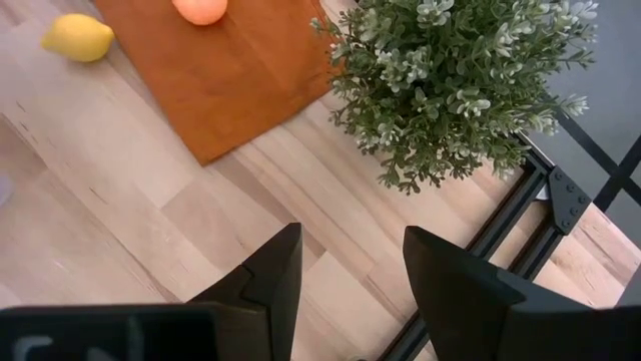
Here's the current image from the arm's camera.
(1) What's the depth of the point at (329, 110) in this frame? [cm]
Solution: 38.2 cm from the camera.
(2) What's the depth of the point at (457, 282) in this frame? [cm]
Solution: 7.6 cm from the camera.
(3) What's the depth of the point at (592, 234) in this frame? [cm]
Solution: 40.8 cm from the camera.
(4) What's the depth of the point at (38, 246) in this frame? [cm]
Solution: 30.5 cm from the camera.
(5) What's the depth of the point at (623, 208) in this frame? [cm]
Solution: 150.2 cm from the camera.
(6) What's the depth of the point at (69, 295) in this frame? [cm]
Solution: 30.2 cm from the camera.
